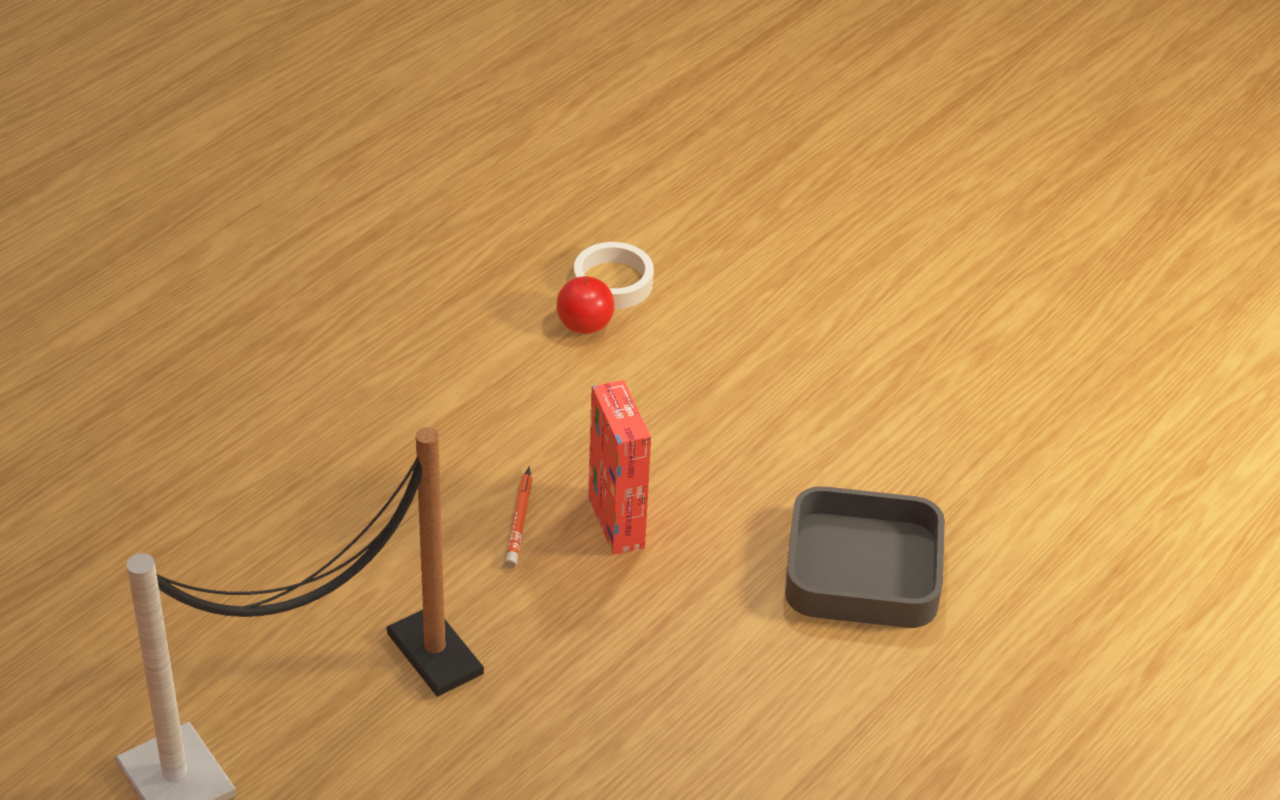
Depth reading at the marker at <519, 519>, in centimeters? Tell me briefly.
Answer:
254 centimetres, roughly.
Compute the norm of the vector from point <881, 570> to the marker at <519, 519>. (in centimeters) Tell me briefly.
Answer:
roughly 39 centimetres
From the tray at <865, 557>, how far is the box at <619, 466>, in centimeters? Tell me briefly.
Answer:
30 centimetres
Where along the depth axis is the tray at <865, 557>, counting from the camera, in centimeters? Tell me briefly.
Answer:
Roughly 253 centimetres from the viewpoint.
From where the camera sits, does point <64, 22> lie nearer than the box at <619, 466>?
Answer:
no
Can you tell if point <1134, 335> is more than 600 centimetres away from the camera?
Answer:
no
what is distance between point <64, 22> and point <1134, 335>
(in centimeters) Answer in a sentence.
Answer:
I get 148 centimetres.
